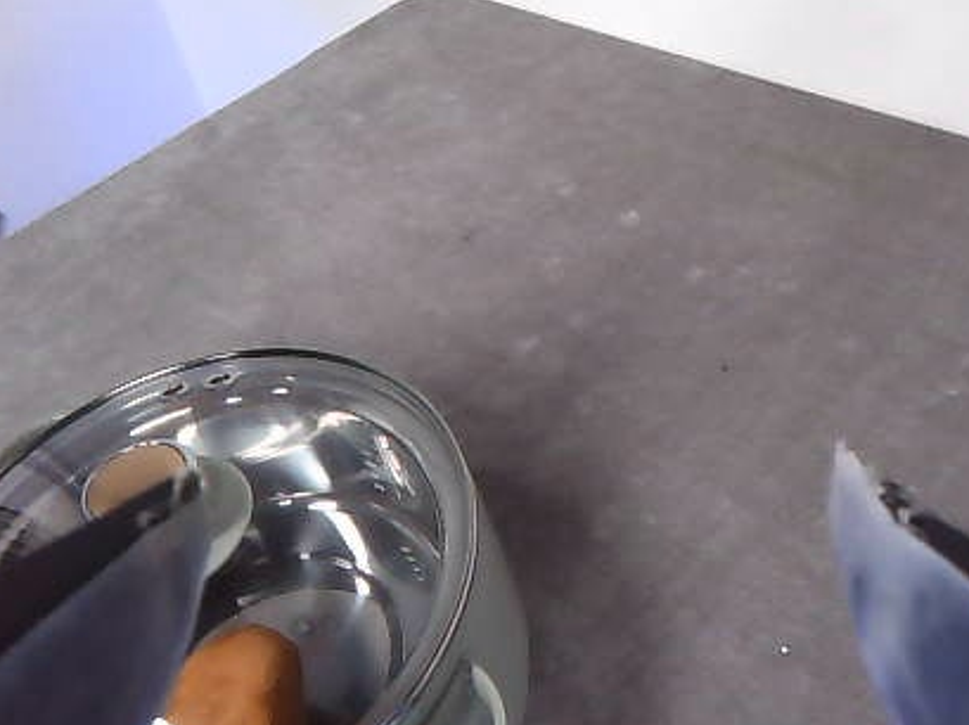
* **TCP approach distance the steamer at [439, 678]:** 20 cm
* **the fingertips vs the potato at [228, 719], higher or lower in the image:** higher
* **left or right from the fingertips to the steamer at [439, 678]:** left
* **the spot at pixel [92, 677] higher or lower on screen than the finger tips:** lower
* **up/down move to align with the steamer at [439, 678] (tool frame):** down by 20 cm
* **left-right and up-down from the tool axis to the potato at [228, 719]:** left by 12 cm and down by 24 cm
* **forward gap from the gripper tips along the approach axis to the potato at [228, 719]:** 22 cm
